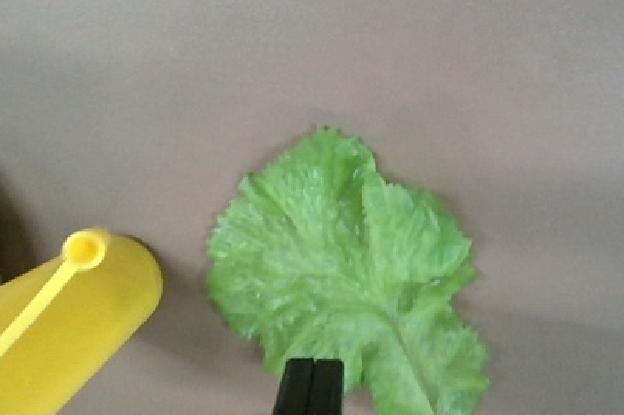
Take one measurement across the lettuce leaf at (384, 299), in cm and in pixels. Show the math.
True size ≈ 13.9 cm
Edge pixels: (231, 201), (484, 363)
Apparent size = √((484 - 231)² + (363 - 201)²) = 300 px
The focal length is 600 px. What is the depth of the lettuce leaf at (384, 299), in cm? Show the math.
Depth = focal length × true size / apparent size = 600 × 13.9 / 300 = 27.8 cm
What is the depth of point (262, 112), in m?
0.270
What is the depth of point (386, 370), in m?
0.267
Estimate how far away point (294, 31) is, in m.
0.264
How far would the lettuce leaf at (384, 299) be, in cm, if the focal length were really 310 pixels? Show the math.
Depth = focal length × true size / apparent size = 310 × 13.9 / 300 = 14.4 cm
